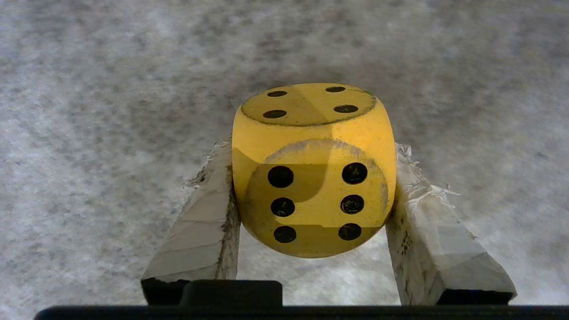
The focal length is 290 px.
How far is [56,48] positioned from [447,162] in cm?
19.7

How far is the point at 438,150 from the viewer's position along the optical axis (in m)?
0.151

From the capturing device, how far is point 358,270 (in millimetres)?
194

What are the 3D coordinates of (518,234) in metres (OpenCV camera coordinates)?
(0.150, 0.047, 0.183)

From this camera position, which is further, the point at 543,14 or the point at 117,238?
the point at 117,238

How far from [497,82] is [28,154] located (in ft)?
0.776

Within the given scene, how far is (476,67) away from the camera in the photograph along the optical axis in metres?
0.132

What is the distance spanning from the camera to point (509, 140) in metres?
0.150

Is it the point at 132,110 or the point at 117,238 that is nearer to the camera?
the point at 132,110

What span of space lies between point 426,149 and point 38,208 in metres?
0.220

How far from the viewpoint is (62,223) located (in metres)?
0.169

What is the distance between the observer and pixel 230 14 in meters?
0.118

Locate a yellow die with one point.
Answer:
[314, 170]

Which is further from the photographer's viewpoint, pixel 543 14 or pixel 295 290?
pixel 295 290

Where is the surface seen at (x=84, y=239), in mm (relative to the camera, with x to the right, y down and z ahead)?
(-125, 48, 175)

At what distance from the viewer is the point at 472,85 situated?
0.444 feet

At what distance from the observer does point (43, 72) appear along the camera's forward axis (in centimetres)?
12.7

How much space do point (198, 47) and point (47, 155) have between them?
0.100 meters
